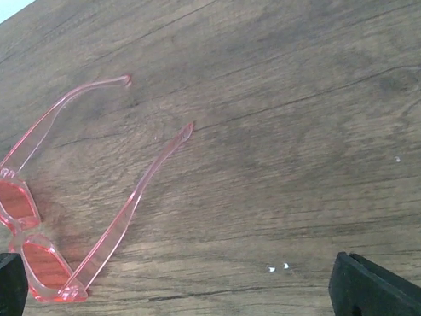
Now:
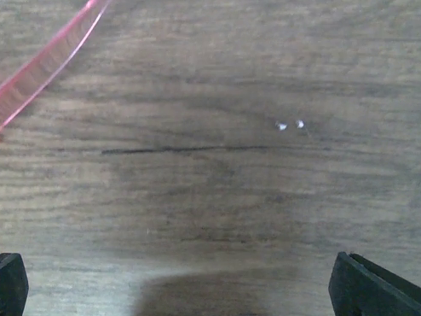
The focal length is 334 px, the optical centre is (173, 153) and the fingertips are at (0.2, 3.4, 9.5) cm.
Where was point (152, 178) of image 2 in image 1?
out of view
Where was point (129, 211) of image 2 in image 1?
out of view
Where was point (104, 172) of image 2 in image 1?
out of view
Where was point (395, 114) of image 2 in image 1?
[364, 248]
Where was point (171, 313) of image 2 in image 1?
out of view
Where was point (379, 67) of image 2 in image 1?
[343, 209]
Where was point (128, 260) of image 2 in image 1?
out of view
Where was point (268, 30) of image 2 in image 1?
[252, 193]
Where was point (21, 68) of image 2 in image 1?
[99, 245]
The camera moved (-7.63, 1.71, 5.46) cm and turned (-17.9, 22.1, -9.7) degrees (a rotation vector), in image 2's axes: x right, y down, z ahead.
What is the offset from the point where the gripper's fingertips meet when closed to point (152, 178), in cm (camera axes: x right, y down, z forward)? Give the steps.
Match in image 1: out of view, so can't triangulate
Depth ≈ 15.1 cm
Right of the camera = (x - centre x) · depth / focal length = (152 - 173) · 15.1 / 334 = -0.9 cm
Down from the camera = (y - centre y) · depth / focal length = (178 - 153) · 15.1 / 334 = 1.1 cm
From the fingertips = (right, down, depth) - fingertips = (-0.9, 1.1, 15.1) - (0.2, 3.4, 9.5) = (-1.1, -2.3, 5.6) cm
Would the fingertips close on that exact spot? no
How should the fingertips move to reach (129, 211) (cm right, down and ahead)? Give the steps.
Match in image 1: out of view, so can't triangulate
Depth ≈ 15.0 cm
Right of the camera = (x - centre x) · depth / focal length = (129 - 173) · 15.0 / 334 = -2.0 cm
Down from the camera = (y - centre y) · depth / focal length = (211 - 153) · 15.0 / 334 = 2.6 cm
From the fingertips = (right, down, depth) - fingertips = (-2.0, 2.6, 15.0) - (0.2, 3.4, 9.5) = (-2.2, -0.8, 5.5) cm
Would the fingertips close on that exact spot? no
